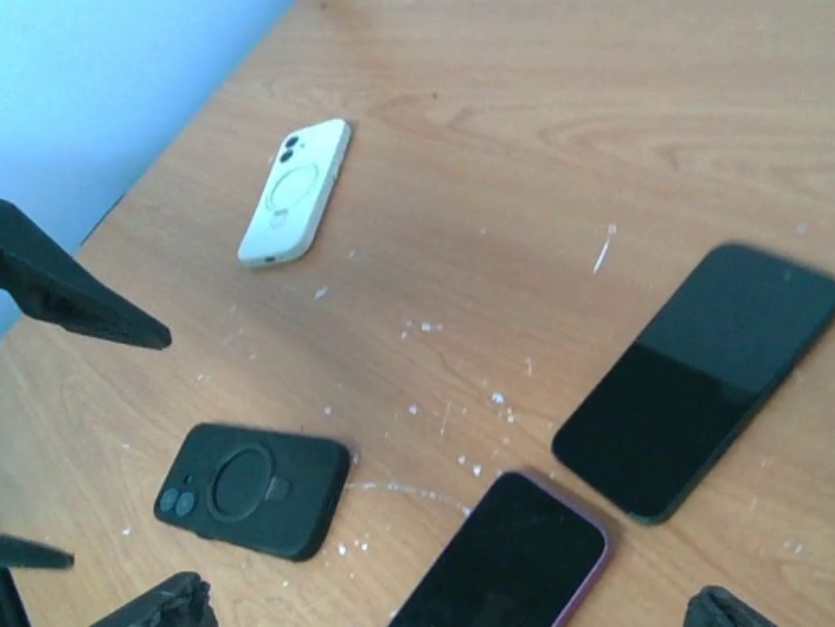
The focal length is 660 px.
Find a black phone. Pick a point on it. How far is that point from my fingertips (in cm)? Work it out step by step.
Where the fingertips would meet: at (452, 606), depth ≈ 9.6 cm
Black phone: at (258, 489), depth ≈ 41.6 cm
Forward = object depth - fingertip depth = 41.6 - 9.6 = 32.0 cm
Right of the fingertips ≈ -11.8 cm
Down from the fingertips ≈ 3.6 cm
Straight-line distance = √(forward² + right² + down²) = √(32.0² + (-11.8)² + 3.6²) = 34.3 cm
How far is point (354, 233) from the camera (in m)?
0.519
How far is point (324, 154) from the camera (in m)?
0.576
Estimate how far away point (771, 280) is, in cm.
32.0
